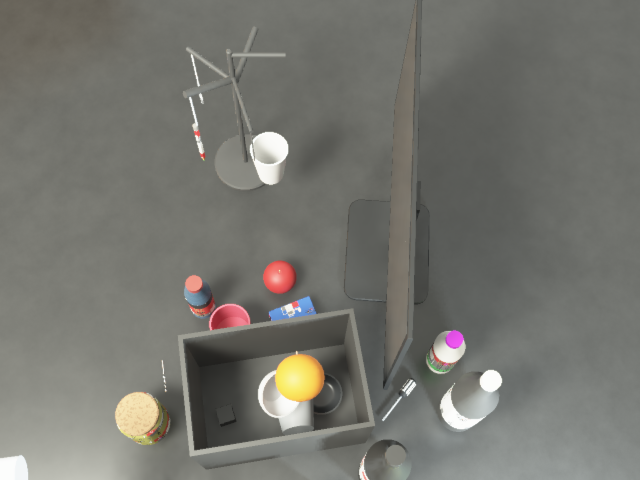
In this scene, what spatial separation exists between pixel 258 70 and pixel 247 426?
31.16 inches

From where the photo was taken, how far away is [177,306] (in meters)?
1.563

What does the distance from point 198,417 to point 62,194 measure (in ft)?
1.936

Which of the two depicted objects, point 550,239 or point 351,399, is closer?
point 351,399

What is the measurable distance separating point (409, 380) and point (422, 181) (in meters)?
0.433

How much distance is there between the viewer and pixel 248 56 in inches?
51.58

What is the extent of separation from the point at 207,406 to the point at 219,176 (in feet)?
1.580

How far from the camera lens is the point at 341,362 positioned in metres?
1.523

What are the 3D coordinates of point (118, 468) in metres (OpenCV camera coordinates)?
(-0.372, 0.422, 1.446)

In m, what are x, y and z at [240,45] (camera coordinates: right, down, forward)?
(-0.182, -0.446, 1.793)

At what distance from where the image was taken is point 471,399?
1285 mm

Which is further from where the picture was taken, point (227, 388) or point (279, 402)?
point (227, 388)

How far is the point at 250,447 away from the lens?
1262mm

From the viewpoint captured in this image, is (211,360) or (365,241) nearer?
(211,360)

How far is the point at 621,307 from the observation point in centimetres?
157.8

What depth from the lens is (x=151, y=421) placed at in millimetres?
1362

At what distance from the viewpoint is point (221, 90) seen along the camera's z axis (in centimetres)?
174.9

